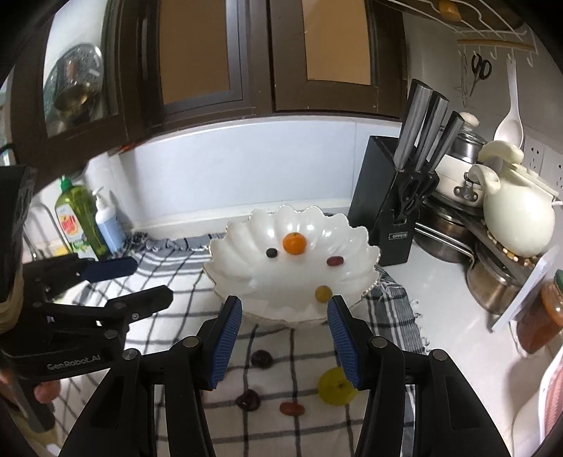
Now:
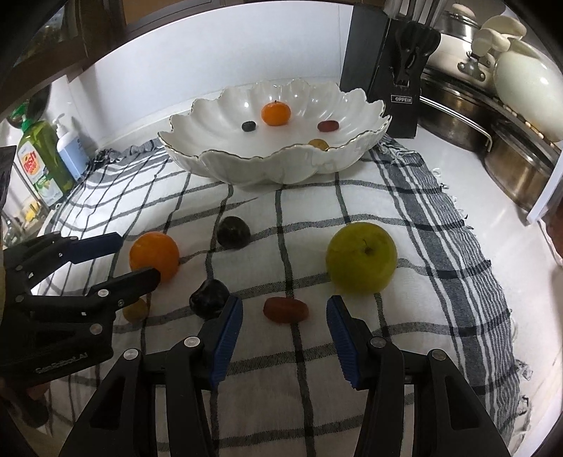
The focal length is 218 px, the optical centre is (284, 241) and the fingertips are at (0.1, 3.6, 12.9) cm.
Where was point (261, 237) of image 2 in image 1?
[279, 361]
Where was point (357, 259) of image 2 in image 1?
[334, 391]
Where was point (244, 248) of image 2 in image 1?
[268, 369]
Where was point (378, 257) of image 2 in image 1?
[346, 390]
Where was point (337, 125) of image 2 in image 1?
[342, 261]
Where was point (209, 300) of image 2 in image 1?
[249, 402]
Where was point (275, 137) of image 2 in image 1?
[292, 267]
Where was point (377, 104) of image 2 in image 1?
[374, 251]
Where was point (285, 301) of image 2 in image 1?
[292, 404]
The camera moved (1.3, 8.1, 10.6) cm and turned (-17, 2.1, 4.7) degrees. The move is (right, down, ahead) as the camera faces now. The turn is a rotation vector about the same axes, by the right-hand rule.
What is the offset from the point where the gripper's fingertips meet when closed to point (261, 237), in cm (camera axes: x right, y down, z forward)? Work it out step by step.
Same point in image 1: (279, 361)
Lens distortion: too large to triangulate
Depth by eye: about 18.4 cm
Right of the camera = (x - centre x) * depth / focal length = (261 - 284) * 18.4 / 218 = -1.9 cm
Down from the camera = (y - centre y) * depth / focal length = (237 - 241) * 18.4 / 218 = -0.3 cm
Offset = (right, down, depth) - fingertips = (-1.9, -0.3, 18.4) - (0.1, 3.6, 12.9) = (-2.0, -3.9, 5.5) cm
If I closed now, would that point be between the fingertips? no
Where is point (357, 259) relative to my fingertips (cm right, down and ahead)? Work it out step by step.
Same point in image 1: (334, 391)
Lens distortion: too large to triangulate
Depth by eye: about 12.1 cm
Right of the camera = (x - centre x) * depth / focal length = (357 - 284) * 12.1 / 218 = 4.1 cm
Down from the camera = (y - centre y) * depth / focal length = (259 - 241) * 12.1 / 218 = 1.0 cm
Offset = (right, down, depth) - fingertips = (4.1, 1.0, 12.1) - (0.1, 3.6, 12.9) = (4.0, -2.6, -0.8) cm
If I closed now, would that point be between the fingertips? no
